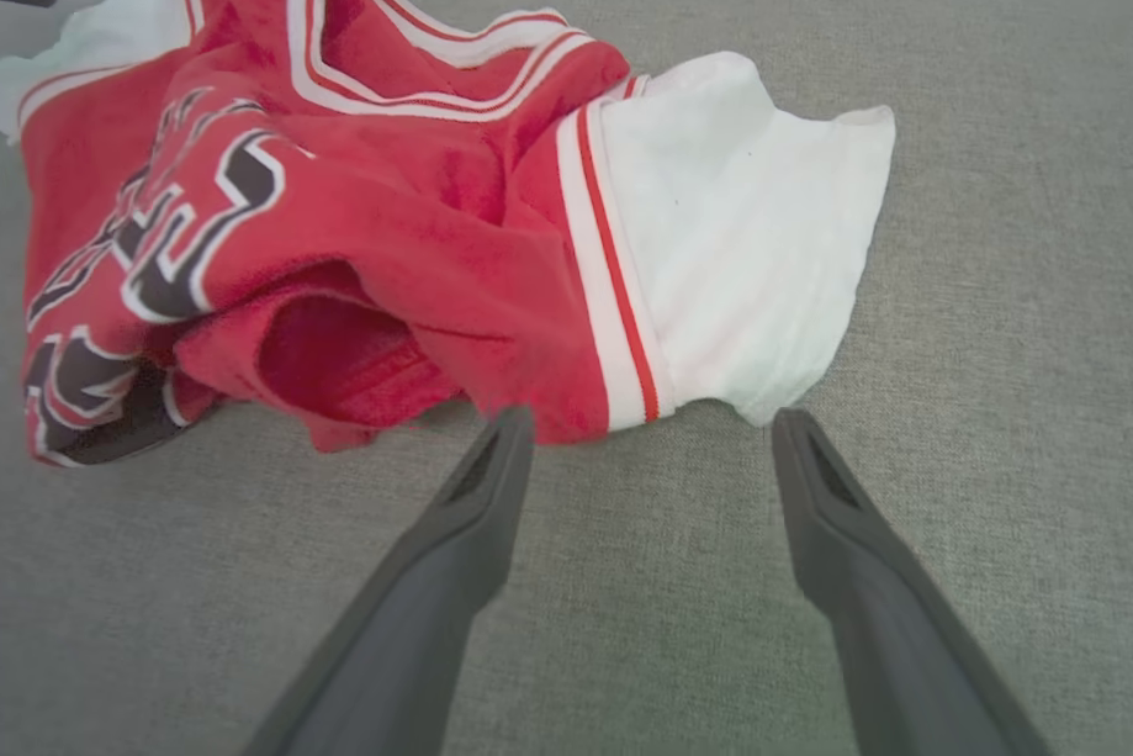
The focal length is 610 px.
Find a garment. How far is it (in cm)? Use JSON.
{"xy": [385, 211], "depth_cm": 12.8}
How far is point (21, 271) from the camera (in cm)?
24.4
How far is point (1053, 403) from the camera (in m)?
0.182
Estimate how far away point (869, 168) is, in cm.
22.5
